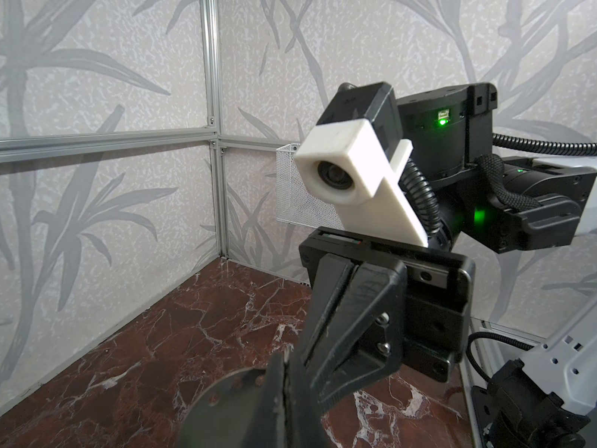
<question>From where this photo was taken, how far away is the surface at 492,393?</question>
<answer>The depth of the surface at 492,393 is 38.0cm.</answer>
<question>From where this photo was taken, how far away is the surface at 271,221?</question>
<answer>The depth of the surface at 271,221 is 82.3cm.</answer>
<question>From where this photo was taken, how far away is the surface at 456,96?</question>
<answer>The depth of the surface at 456,96 is 16.7cm.</answer>
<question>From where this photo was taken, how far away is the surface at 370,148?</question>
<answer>The depth of the surface at 370,148 is 10.5cm.</answer>
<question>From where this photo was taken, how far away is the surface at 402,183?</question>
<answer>The depth of the surface at 402,183 is 14.7cm.</answer>
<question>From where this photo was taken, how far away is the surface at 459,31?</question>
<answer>The depth of the surface at 459,31 is 51.0cm.</answer>
